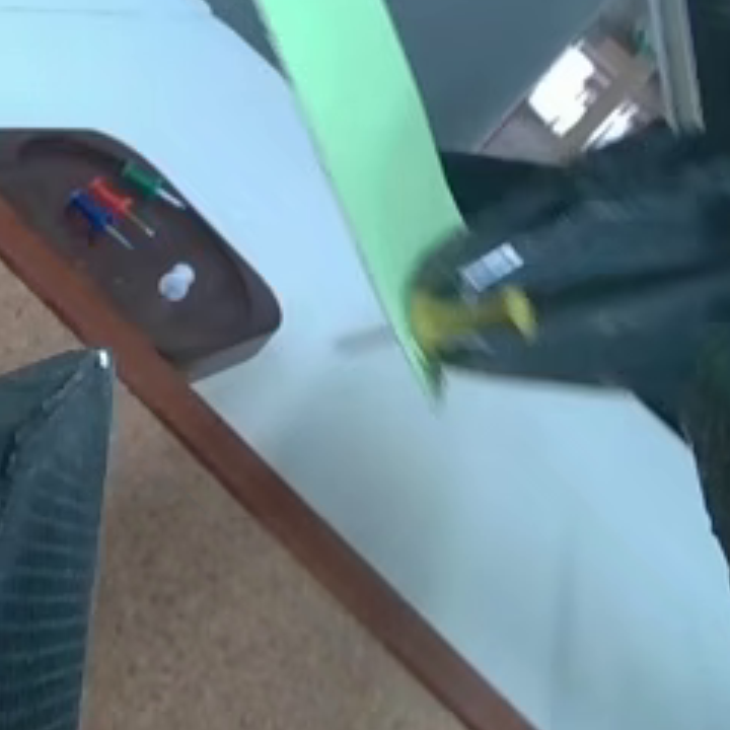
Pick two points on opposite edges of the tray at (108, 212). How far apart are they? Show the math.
Actual size ≈ 10.0 cm
Edges: (26, 129), (251, 355)
Size in pixels = √((251 − 26)² + (355 − 129)²) = 319 px
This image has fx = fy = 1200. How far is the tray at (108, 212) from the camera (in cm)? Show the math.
Depth = focal length × actual size / size in pixels = 1200 × 10.0 / 319 = 37.6 cm
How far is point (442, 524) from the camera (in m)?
0.399
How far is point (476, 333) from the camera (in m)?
0.128
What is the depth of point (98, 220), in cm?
34.8
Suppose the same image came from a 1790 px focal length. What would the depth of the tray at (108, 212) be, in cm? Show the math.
Depth = focal length × actual size / size in pixels = 1790 × 10.0 / 319 = 56.1 cm
